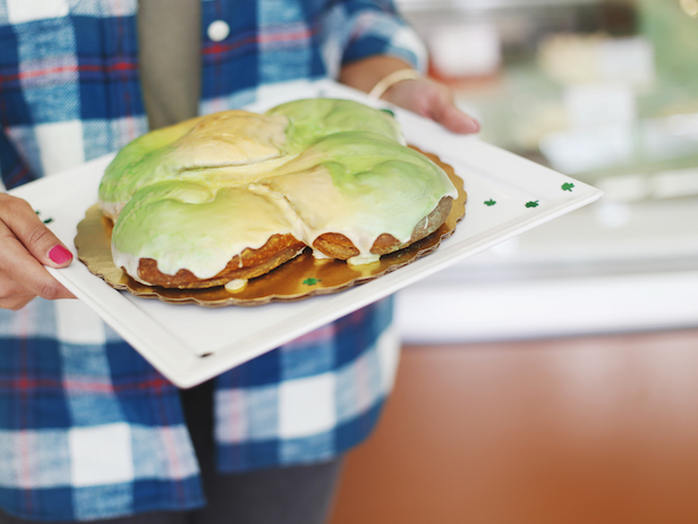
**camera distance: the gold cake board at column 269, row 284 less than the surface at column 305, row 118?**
Yes.

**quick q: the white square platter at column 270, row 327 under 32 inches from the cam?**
Yes.

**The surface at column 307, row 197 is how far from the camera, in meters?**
~0.662 meters.

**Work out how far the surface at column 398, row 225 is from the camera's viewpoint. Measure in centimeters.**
~64.7 centimeters.

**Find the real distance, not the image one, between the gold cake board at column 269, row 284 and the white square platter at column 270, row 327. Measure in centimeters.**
~5.8 centimeters.

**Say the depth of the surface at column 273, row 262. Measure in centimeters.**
~64.9 centimeters.

